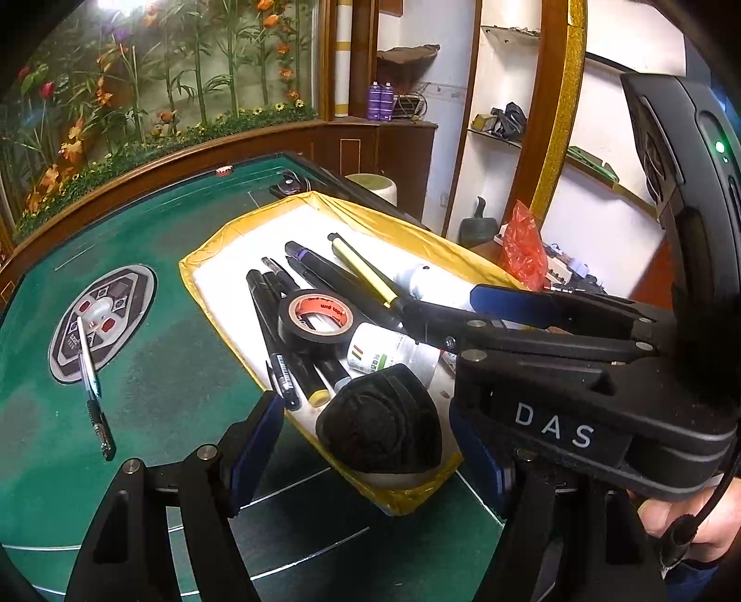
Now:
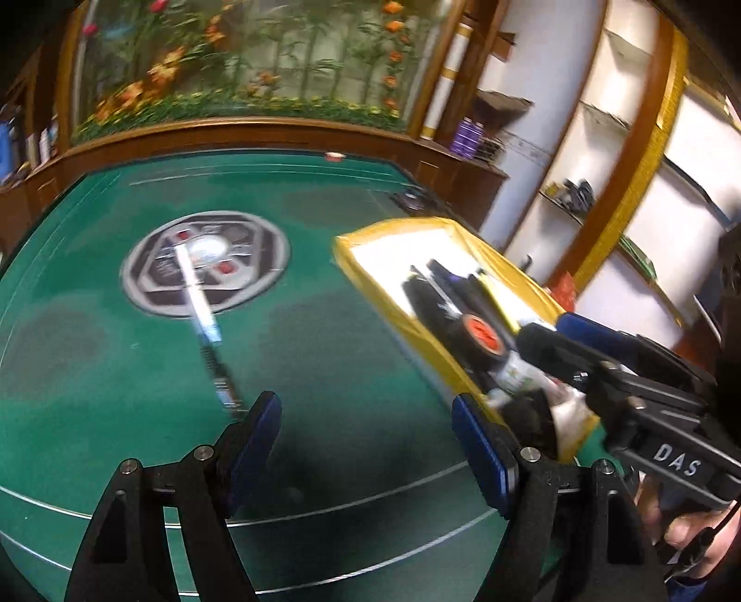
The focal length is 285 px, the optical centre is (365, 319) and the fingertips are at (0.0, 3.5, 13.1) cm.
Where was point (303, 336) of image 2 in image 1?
[153, 370]
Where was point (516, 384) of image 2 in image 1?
[367, 365]
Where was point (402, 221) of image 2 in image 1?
[254, 214]
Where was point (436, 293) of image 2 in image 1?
[286, 279]
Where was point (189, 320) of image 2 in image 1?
[83, 381]
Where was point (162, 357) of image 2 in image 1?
[70, 417]
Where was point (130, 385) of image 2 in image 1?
[56, 446]
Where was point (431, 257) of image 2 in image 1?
[290, 239]
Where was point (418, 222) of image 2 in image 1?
[272, 207]
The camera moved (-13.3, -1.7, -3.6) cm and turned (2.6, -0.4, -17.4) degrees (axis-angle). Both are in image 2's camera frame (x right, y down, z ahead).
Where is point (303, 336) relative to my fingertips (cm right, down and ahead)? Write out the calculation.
In image 1: (153, 370)
Lens distortion: too large to triangulate
Depth by eye ≈ 22.6 cm
Right of the camera = (x − centre x) × depth / focal length = (303 − 365) × 22.6 / 285 = -4.9 cm
Down from the camera = (y − centre y) × depth / focal length = (336 − 319) × 22.6 / 285 = 1.3 cm
Offset = (right, down, depth) − fingertips = (-4.9, 1.3, 22.6) − (0.0, 3.5, 13.1) = (-4.9, -2.2, 9.5) cm
Would the fingertips close on that exact spot? no
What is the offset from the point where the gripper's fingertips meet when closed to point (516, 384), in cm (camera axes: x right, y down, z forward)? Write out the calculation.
In image 1: (367, 365)
Lens distortion: too large to triangulate
Depth by eye ≈ 20.9 cm
Right of the camera ≈ 12.5 cm
Down from the camera ≈ 5.4 cm
Offset = (right, down, depth) − fingertips = (12.5, 5.4, 20.9) − (0.0, 3.5, 13.1) = (12.5, 1.9, 7.8) cm
Would the fingertips close on that exact spot? no
